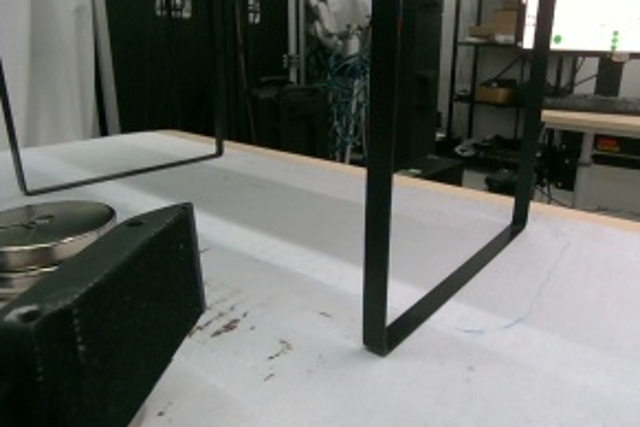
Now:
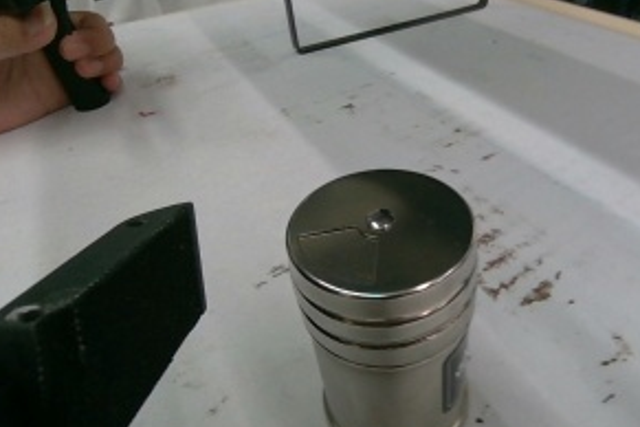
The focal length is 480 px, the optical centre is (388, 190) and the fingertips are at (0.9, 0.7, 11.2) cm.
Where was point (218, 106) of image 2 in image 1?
out of view
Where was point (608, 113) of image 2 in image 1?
[306, 216]
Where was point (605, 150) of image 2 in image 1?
[299, 237]
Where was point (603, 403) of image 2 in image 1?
[265, 380]
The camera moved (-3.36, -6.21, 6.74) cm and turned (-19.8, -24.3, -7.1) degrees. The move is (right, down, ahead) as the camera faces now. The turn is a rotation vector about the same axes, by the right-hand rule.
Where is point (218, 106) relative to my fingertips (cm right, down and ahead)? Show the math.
Same point in image 1: out of view, so can't triangulate
Depth by eye ≈ 32.4 cm
Right of the camera = (x − centre x) × depth / focal length = (218 − 388) × 32.4 / 480 = -11.5 cm
Down from the camera = (y − centre y) × depth / focal length = (106 − 190) × 32.4 / 480 = -5.7 cm
From the fingertips = (right, down, depth) − fingertips = (-11.5, -5.7, 32.4) − (0.9, 0.7, 11.2) = (-12.4, -6.4, 21.2) cm
If I closed now, would that point be between the fingertips? no
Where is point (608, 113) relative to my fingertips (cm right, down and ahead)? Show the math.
Same point in image 1: (306, 216)
Lens distortion: small
With the camera's turn undone = (306, 216) rotated by (19.8, 24.3, 7.1) degrees = (524, 45)
Parallax in x = 524 − 608 = -84 px
Pixels from centre = 524 − 388 = 136 px
Depth = (focal length × move right − pixels from centre × move ahead) / parallax = (480 × (-3.36) − 136 × 6.74) / (-84) = (-1612.8 − 916.64) / (-84) = -2529.44 / (-84) = 30.1 cm
Right of the camera = (x − centre x) × depth / focal length = (608 − 388) × 30.1 / 480 = 13.8 cm
Down from the camera = (y − centre y) × depth / focal length = (113 − 190) × 30.1 / 480 = -4.8 cm
From the fingertips = (right, down, depth) − fingertips = (13.8, -4.8, 30.1) − (0.9, 0.7, 11.2) = (12.9, -5.5, 18.9) cm
If I closed now, would that point be between the fingertips? no
